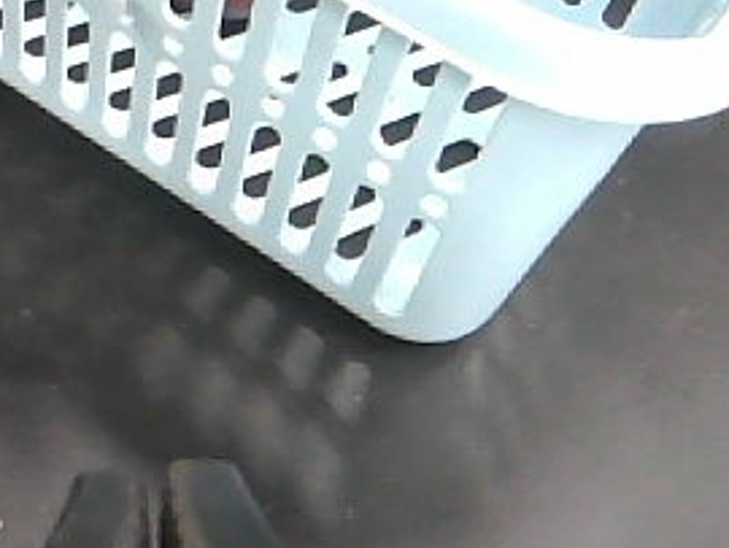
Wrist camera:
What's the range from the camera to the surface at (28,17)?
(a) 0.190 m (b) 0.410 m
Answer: (b)
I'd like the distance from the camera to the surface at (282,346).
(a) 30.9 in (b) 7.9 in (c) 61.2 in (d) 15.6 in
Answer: (d)
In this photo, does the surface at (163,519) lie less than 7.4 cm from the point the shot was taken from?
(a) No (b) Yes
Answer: (a)
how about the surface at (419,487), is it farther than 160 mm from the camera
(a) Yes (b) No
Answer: (a)
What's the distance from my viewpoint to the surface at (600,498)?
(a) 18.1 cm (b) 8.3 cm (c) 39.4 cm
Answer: (c)
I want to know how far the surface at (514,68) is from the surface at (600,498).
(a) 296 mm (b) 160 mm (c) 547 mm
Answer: (b)
